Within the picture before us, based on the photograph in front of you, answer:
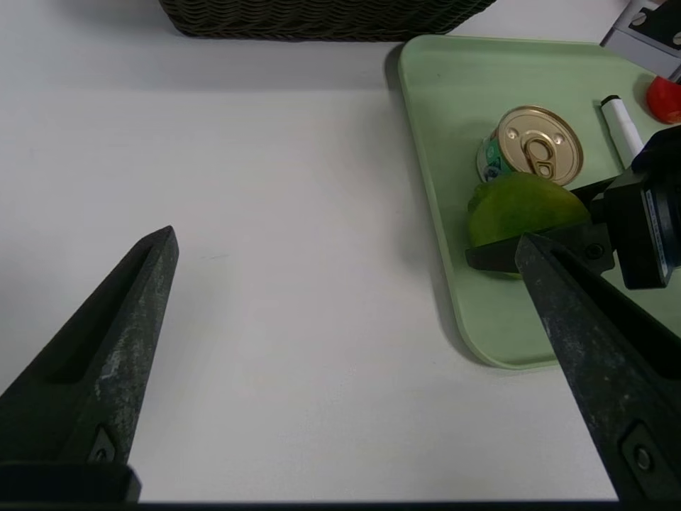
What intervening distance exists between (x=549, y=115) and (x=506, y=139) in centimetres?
4.7

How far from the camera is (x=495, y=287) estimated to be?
0.321 metres

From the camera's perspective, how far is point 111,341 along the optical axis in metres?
0.080

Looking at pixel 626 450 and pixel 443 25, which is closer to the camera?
pixel 626 450

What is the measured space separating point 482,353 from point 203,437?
0.175 metres

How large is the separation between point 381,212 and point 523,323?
121mm

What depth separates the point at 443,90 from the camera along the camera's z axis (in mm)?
374

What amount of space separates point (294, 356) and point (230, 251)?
0.077 m

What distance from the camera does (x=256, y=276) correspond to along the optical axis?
0.284 meters

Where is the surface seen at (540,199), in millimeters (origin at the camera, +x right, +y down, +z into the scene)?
(116, -33, 276)

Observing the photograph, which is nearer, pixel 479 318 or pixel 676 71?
pixel 676 71

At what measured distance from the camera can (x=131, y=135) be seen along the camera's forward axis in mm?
297

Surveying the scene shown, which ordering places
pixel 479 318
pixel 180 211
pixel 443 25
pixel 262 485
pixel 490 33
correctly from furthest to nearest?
pixel 490 33 → pixel 443 25 → pixel 479 318 → pixel 180 211 → pixel 262 485

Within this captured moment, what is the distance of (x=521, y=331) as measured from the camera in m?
0.315

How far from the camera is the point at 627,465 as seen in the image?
8.5cm

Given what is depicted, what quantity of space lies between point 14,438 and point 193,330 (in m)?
0.206

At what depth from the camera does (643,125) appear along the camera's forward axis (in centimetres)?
41.7

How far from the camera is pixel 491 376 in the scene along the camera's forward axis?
300 mm

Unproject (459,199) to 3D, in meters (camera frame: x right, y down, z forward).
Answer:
(0.086, -0.041, 0.340)

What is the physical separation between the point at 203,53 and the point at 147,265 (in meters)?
0.284

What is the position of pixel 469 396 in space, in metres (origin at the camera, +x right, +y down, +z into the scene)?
(0.080, 0.088, 0.291)

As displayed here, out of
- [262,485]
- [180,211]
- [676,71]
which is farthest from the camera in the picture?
[180,211]

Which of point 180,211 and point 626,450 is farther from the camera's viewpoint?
point 180,211
